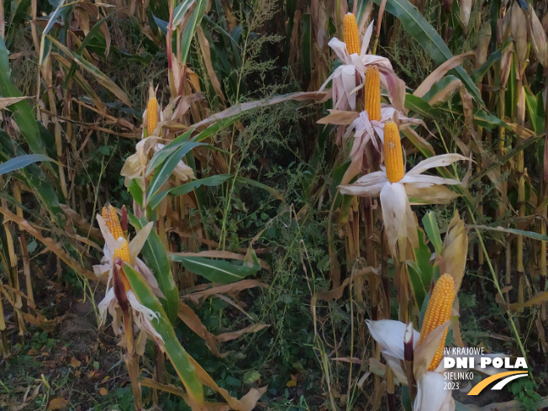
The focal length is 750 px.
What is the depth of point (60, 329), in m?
2.35
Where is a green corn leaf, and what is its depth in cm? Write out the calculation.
Pixel: (167, 337)
Endpoints: (129, 266), (202, 404)
Size in the image = sqrt((202 - 129)^2 + (404 - 266)^2) = 156 px
Real size ≈ 33.1 cm
Depth = focal length * real size / size in the image = 750 * 33.1 / 156 = 159.1 cm
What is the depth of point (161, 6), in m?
2.36
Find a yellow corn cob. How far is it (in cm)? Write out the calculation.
Pixel: (439, 313)
Endpoints: (429, 370), (445, 274)
Size in the image = sqrt((445 - 429)^2 + (370 - 274)^2) = 97 px
Real size ≈ 17.7 cm
Depth = focal length * real size / size in the image = 750 * 17.7 / 97 = 136.9 cm
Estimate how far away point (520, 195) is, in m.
2.07
